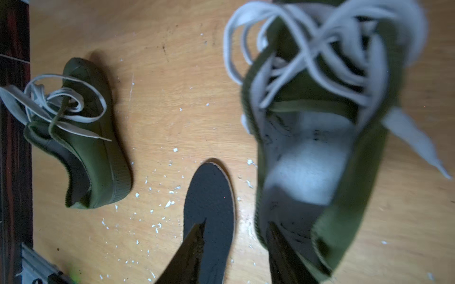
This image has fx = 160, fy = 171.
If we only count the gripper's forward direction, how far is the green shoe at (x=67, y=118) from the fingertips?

~0.156 metres

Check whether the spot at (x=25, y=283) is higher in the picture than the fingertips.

no

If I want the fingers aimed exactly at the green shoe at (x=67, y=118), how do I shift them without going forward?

left 0.238 metres, up 0.011 metres

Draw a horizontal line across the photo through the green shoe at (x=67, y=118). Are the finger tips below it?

yes

